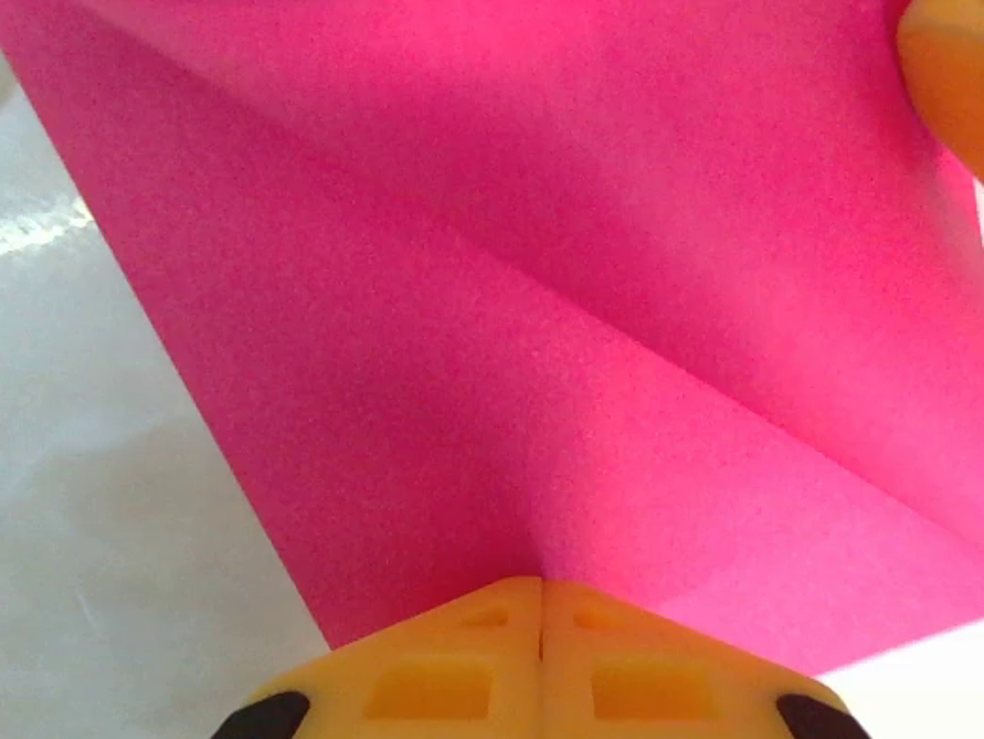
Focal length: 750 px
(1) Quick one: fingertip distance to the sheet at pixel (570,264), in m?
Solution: ~0.04 m
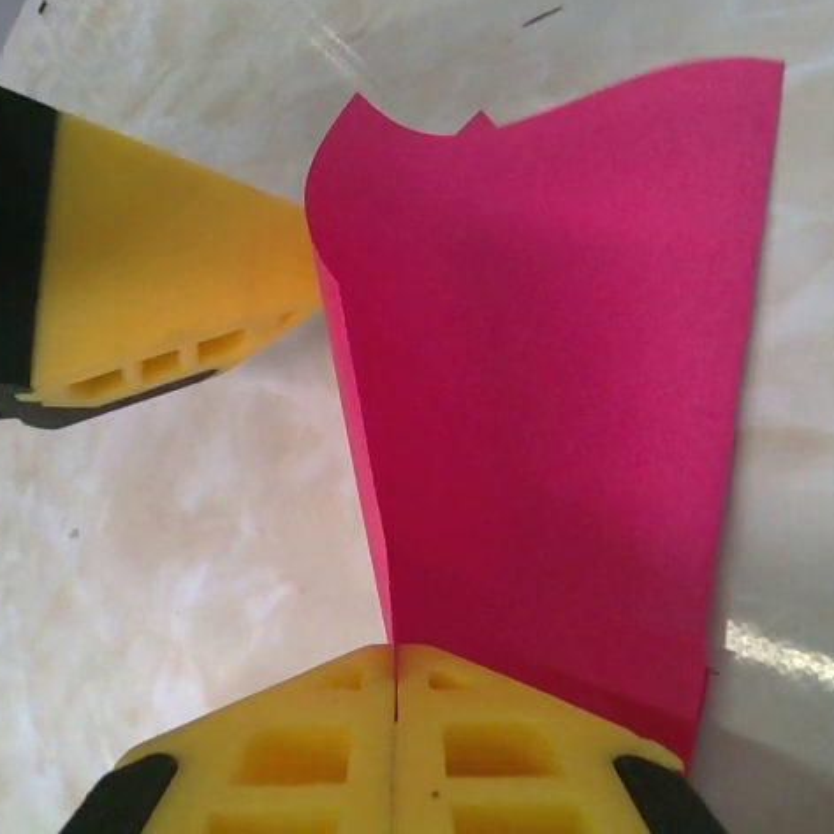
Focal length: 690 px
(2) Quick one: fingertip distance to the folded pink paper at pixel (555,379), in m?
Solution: ~0.06 m
